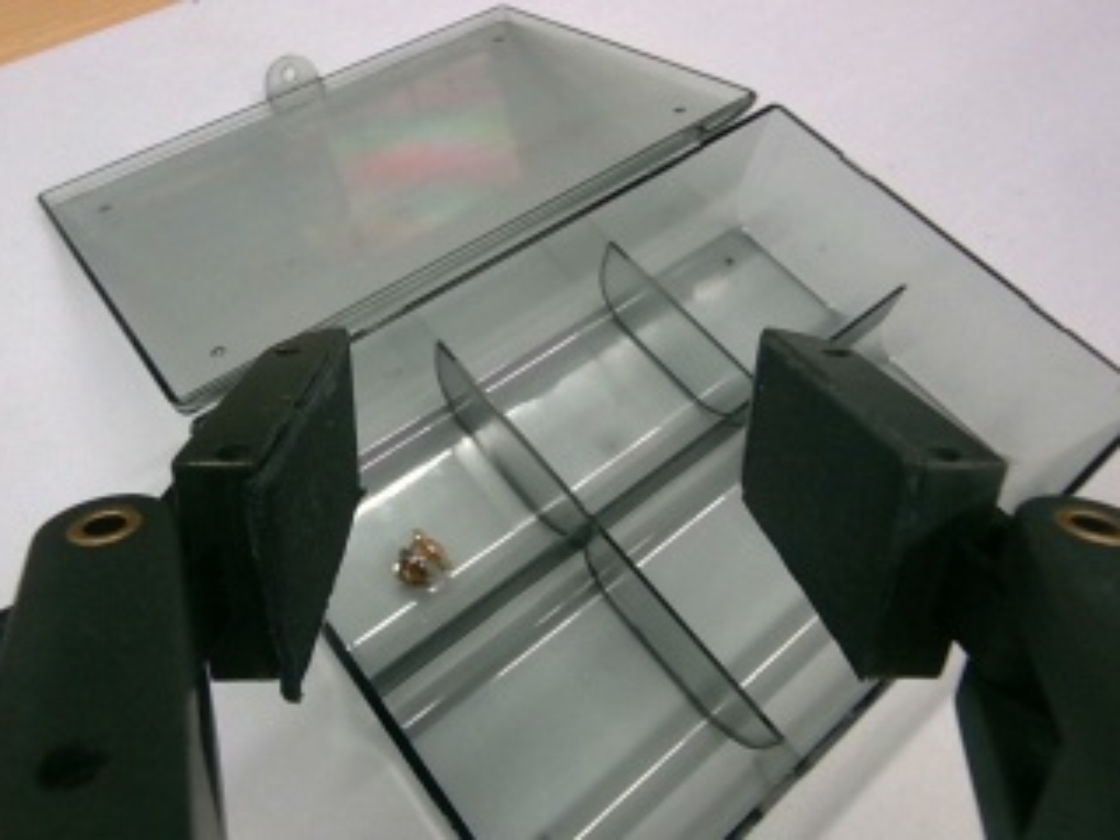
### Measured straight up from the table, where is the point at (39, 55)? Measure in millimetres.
0 mm.

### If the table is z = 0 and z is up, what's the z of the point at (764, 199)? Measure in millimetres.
19 mm.

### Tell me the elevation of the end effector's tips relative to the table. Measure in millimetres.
94 mm.

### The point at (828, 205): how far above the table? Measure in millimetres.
32 mm.

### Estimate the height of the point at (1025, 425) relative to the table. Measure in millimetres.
18 mm.

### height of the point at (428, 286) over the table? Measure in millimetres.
44 mm.

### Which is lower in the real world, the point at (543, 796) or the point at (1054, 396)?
The point at (543, 796).

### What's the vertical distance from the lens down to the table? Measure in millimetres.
186 mm.

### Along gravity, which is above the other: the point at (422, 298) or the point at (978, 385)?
The point at (422, 298).

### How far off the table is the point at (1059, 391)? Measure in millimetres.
34 mm.

